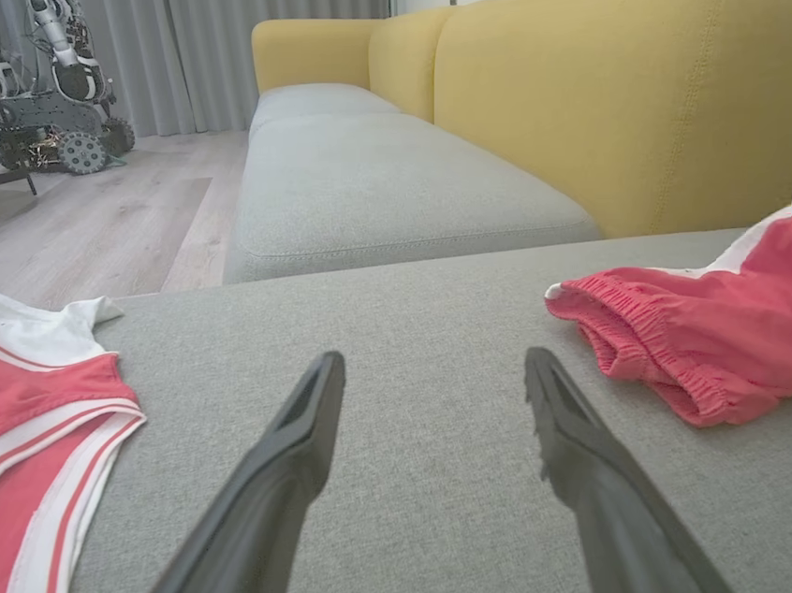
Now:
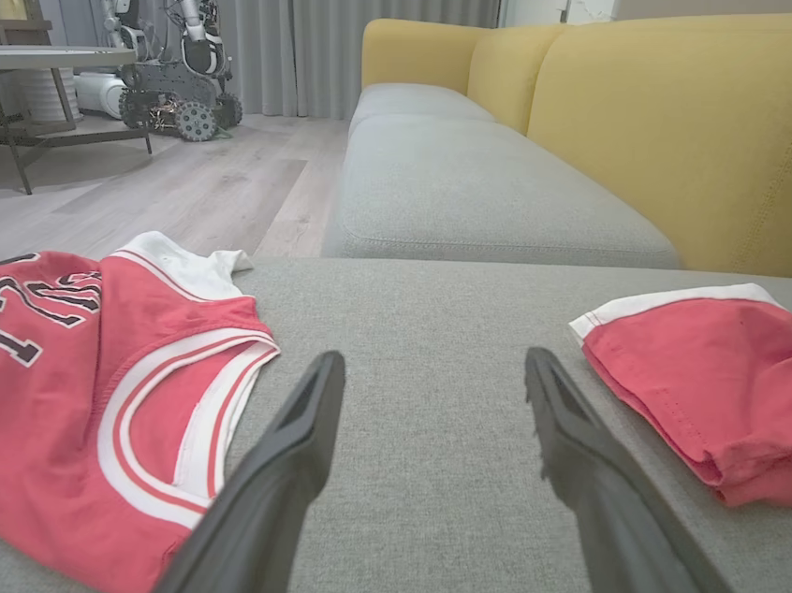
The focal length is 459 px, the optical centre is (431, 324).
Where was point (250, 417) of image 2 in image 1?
[105, 516]
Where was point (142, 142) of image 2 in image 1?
[24, 183]
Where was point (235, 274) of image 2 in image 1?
[98, 326]
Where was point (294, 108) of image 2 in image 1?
[191, 124]
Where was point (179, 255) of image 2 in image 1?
[23, 316]
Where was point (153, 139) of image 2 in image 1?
[36, 179]
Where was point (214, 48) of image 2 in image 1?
[91, 71]
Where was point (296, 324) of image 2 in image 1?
[169, 377]
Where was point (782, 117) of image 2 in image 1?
[674, 70]
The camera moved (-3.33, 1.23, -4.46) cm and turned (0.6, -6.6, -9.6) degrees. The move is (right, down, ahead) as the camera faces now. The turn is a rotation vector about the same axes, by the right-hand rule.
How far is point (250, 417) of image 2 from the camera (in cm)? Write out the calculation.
In image 1: (105, 516)
Lens distortion: too large to triangulate
Depth by eye ≈ 26.9 cm
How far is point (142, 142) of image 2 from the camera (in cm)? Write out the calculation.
In image 1: (24, 183)
Lens distortion: too large to triangulate
Depth by eye ≈ 238.0 cm
